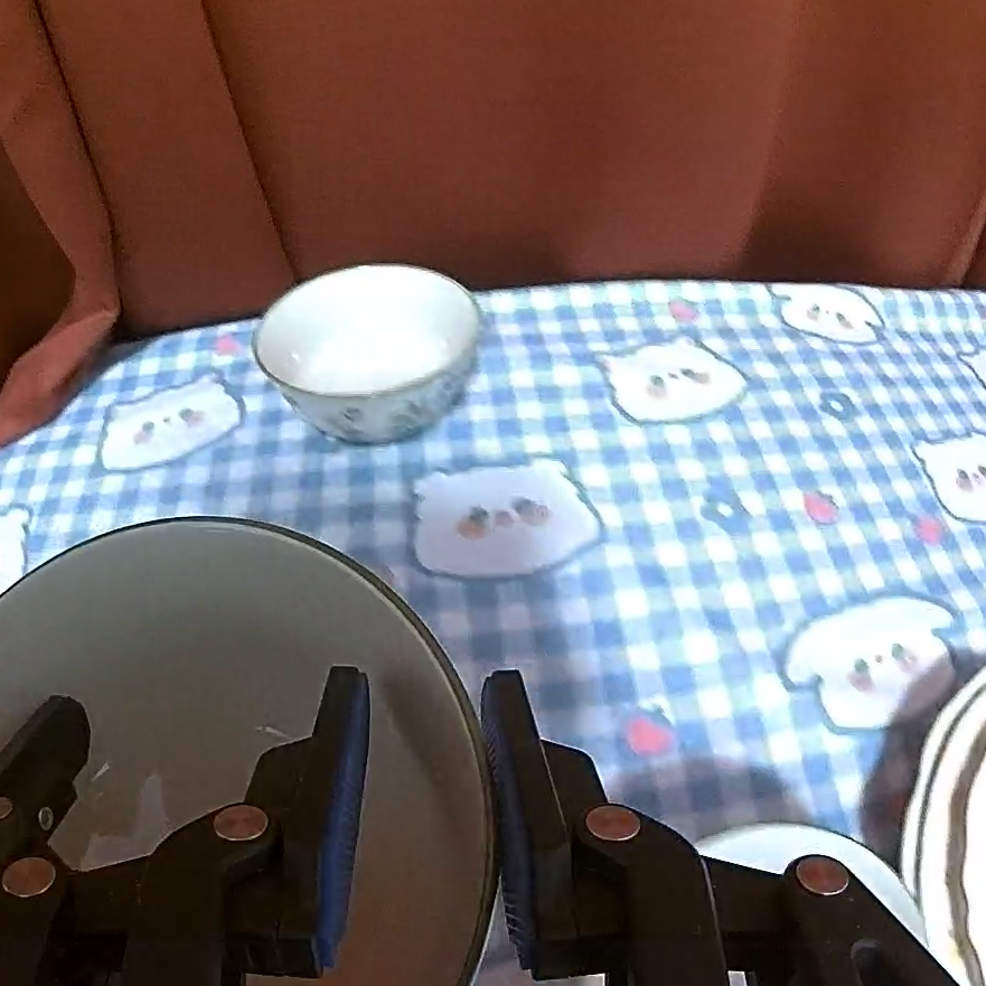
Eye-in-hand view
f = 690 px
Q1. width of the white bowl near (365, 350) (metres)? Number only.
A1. 0.122

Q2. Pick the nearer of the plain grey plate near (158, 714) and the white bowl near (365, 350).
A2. plain grey plate

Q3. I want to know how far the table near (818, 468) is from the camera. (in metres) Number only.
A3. 0.372

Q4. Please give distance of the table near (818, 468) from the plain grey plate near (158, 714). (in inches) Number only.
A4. 15.3

